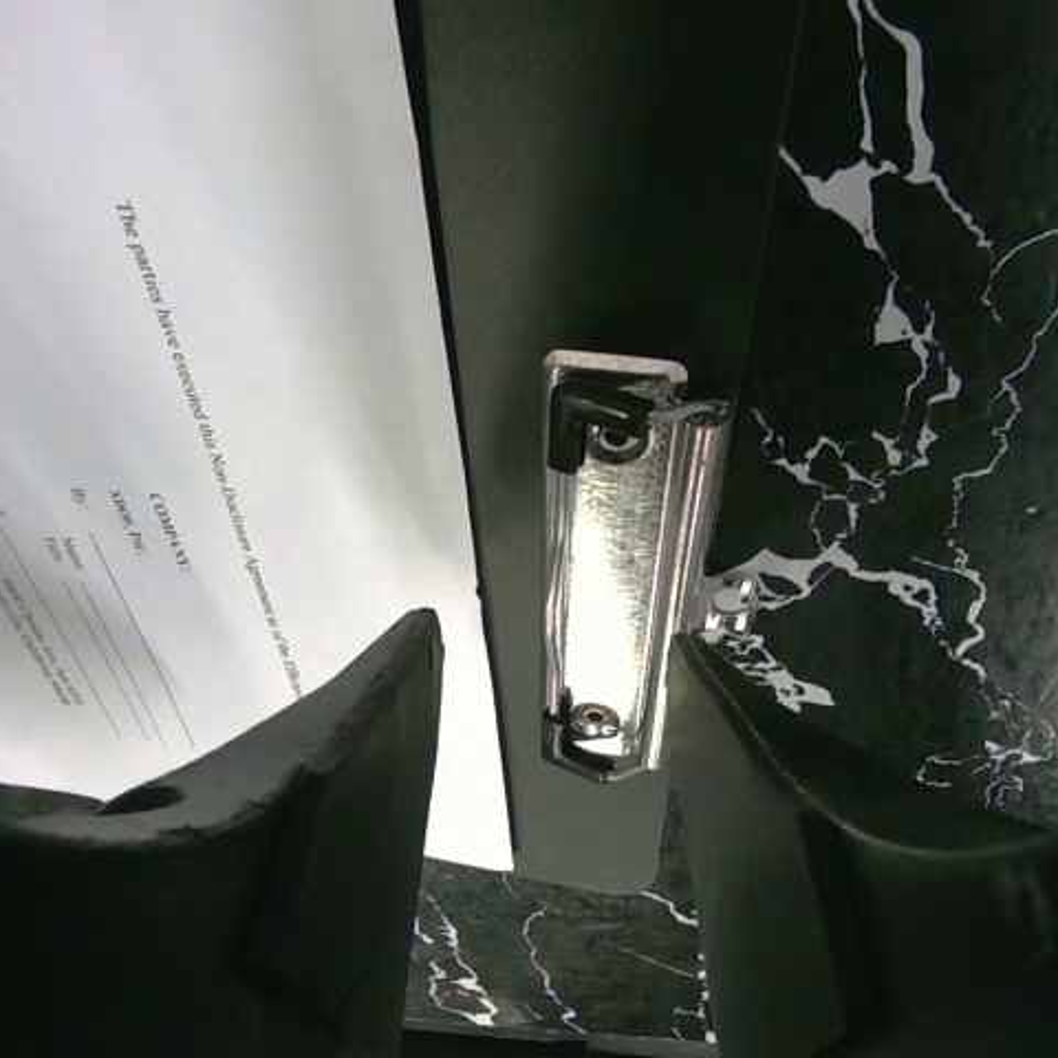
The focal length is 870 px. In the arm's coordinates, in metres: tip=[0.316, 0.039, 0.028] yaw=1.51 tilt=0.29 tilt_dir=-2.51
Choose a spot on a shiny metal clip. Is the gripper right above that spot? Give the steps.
Shiny metal clip: pixel (624, 574)
Spot straight below the gripper: (564, 581)
Gap right in the image ≈ 0.012 m
Gap up in the image ≈ 0.003 m
Image right, in the arm's axes = (cos(yaw), sin(yaw)) = (cos(1.51), sin(1.51)) = (0.061, 0.998)
Image up, in the arm's axes = (-sin(yaw), cos(yaw)) = (-0.998, 0.061)
Move = gap right · image right + gap up · image up = 0.012 · (0.061, 0.998) + 0.003 · (-0.998, 0.061) = (-0.002, 0.012) m
New position = tip + move = (0.316, 0.039) + (-0.002, 0.012) = (0.314, 0.051) m
Distance to move = √((-0.002)² + 0.012²) = 0.012 m
Lined up (within 0.02 m)? 0.012 < 0.02, so yes
